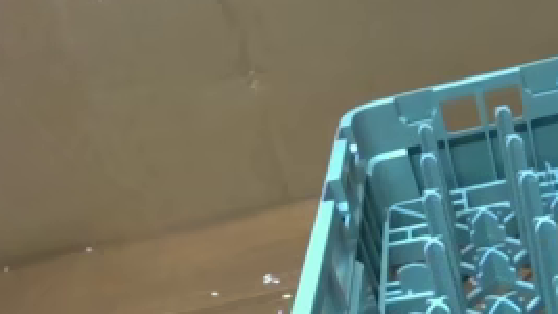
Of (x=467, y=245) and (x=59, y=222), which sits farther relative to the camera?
(x=59, y=222)

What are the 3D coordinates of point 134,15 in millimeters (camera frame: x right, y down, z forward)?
(-121, -119, 606)

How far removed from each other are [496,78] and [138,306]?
332mm

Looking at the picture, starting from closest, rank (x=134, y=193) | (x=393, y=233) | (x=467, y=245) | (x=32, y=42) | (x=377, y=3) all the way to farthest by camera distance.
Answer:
(x=467, y=245) → (x=393, y=233) → (x=377, y=3) → (x=32, y=42) → (x=134, y=193)

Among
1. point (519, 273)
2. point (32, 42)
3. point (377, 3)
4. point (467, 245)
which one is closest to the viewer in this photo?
point (519, 273)

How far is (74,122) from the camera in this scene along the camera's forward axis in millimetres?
657

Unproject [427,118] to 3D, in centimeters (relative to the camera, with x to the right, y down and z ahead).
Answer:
(11.3, -2.9, 50.7)

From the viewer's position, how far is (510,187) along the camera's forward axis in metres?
0.47

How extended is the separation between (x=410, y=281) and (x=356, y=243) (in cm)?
6.9

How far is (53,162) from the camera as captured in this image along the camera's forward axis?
2.226ft

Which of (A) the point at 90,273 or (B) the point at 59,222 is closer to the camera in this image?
(A) the point at 90,273

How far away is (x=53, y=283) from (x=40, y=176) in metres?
0.11

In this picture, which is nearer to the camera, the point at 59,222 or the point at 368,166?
the point at 368,166

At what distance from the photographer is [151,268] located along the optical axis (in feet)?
2.03

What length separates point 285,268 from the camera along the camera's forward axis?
538mm

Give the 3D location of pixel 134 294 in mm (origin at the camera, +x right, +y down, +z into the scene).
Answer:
(-120, 116, 580)

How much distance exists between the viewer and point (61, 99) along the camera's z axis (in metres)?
0.65

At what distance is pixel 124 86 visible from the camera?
63.4 cm

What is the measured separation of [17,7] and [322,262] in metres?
0.43

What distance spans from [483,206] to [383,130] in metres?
0.09

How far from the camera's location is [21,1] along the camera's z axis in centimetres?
61.8

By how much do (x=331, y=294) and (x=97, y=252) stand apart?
0.43 metres

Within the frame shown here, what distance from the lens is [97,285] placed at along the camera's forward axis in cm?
62.4
